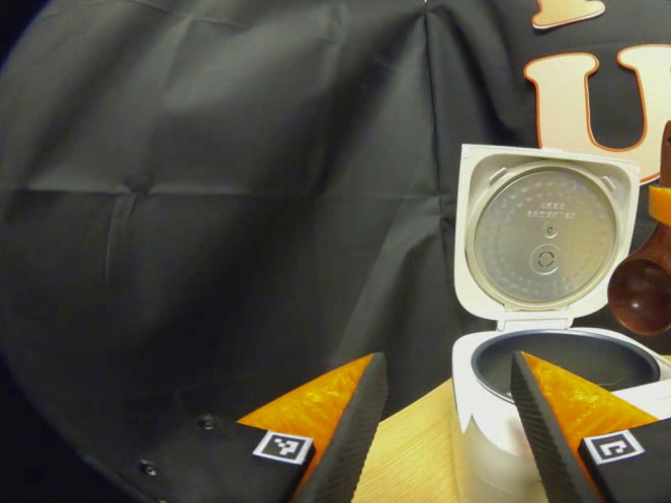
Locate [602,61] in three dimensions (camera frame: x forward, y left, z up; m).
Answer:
(0.331, -0.443, 0.394)

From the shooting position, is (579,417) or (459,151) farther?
(459,151)

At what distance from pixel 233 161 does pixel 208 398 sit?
1.604 ft

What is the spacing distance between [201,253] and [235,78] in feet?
1.13

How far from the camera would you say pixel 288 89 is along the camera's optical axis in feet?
1.80

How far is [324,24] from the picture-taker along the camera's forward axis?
572 mm

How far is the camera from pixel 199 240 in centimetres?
51.1

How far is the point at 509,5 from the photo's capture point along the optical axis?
488 mm

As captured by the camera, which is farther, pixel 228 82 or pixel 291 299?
pixel 291 299

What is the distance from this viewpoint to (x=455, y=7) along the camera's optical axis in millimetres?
638

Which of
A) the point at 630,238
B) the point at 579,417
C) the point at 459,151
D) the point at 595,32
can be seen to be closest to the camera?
the point at 579,417

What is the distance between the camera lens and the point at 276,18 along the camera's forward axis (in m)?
0.52

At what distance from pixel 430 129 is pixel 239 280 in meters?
0.58

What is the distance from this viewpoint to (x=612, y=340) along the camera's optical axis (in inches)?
10.69

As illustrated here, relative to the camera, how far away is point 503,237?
1.144ft

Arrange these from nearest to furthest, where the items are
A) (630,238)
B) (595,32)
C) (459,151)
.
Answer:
(630,238), (595,32), (459,151)

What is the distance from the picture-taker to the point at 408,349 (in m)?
0.70

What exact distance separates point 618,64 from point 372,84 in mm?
532

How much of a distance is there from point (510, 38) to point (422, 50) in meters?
0.27

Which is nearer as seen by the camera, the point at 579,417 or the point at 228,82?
the point at 579,417

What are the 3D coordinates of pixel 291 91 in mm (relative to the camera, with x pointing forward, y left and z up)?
(553, 106, 335)

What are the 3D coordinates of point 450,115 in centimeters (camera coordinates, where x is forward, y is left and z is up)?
(69.0, -26.4, 37.9)

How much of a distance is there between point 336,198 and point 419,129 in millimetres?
294
